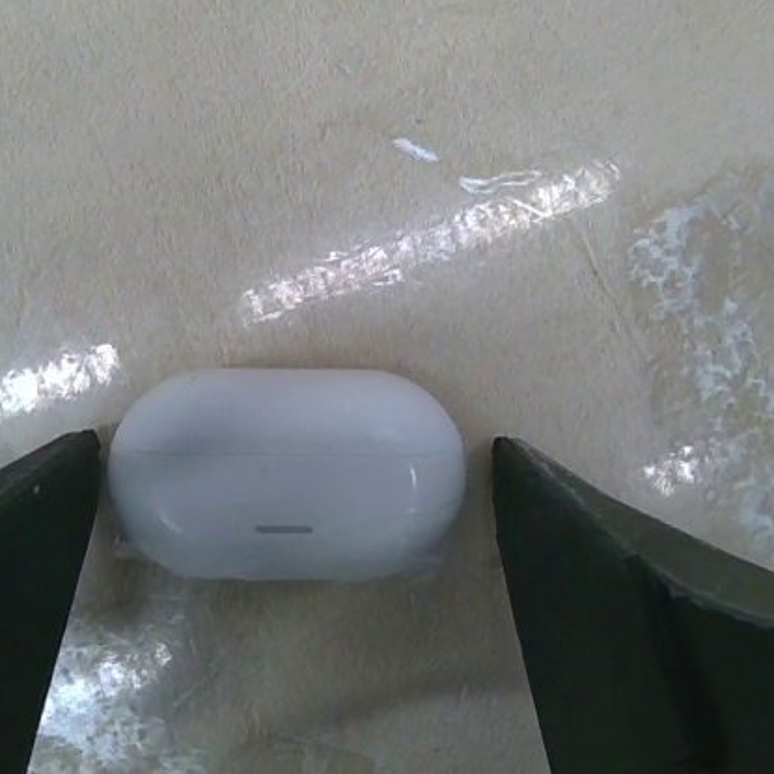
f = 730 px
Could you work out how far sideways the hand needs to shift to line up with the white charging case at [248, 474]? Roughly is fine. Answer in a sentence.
It's 7 millimeters to the left.
